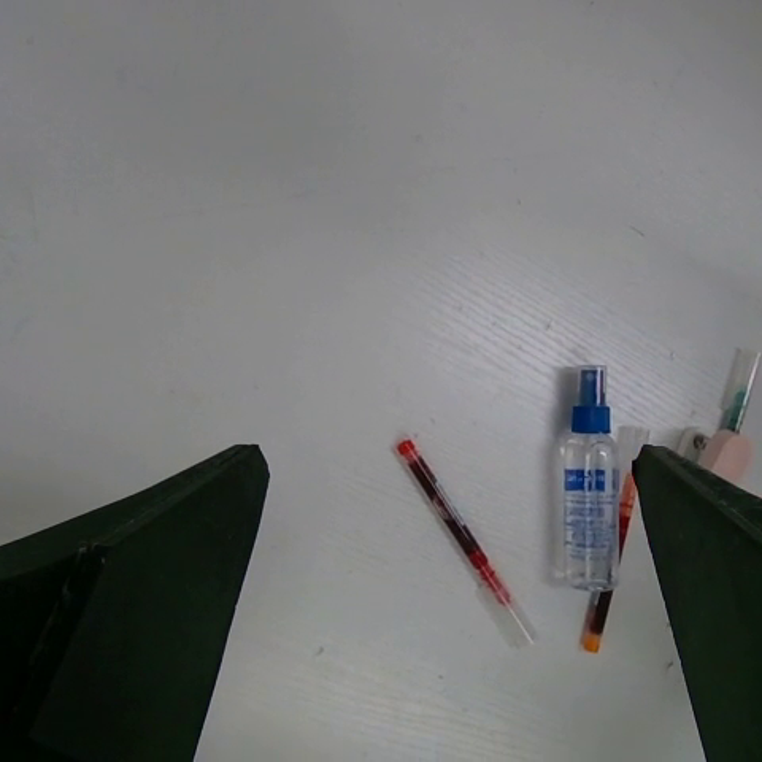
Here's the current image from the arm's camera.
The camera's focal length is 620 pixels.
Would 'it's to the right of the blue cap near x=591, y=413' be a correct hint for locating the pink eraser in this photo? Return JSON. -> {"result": "yes"}
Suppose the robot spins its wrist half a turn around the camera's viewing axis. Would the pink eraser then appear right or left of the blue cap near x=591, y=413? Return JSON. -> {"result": "left"}
